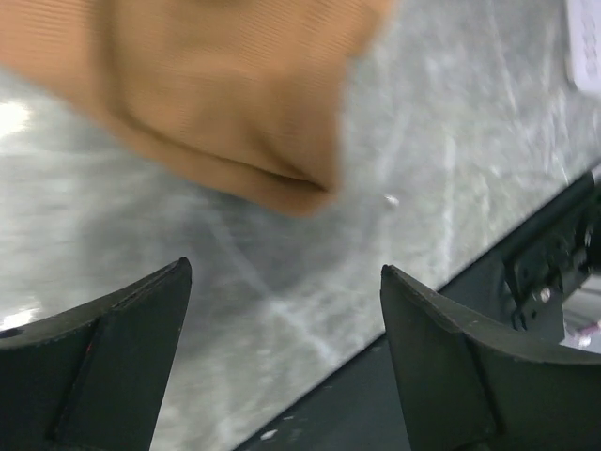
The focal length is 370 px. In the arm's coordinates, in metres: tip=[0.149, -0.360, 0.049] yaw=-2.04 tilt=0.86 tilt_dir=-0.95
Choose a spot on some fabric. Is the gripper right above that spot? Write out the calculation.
Fabric: pixel (222, 89)
Going straight down, the gripper lands at: (253, 254)
Gap right in the picture ≈ -0.019 m
Gap up in the picture ≈ 0.072 m
Picture right, in the arm's axes = (cos(yaw), sin(yaw)) = (cos(-2.04), sin(-2.04)) = (-0.452, -0.892)
Picture up, in the arm's axes = (-sin(yaw), cos(yaw)) = (0.892, -0.452)
Move = gap right × picture right + gap up × picture up = -0.019 × (-0.452, -0.892) + 0.072 × (0.892, -0.452) = (0.073, -0.016) m
New position = tip + move = (0.149, -0.360) + (0.073, -0.016) = (0.222, -0.376) m
Distance to move = √(0.073² + (-0.016)²) = 0.075 m
Lined up (within 0.02 m)? 0.075 ≥ 0.02, so no
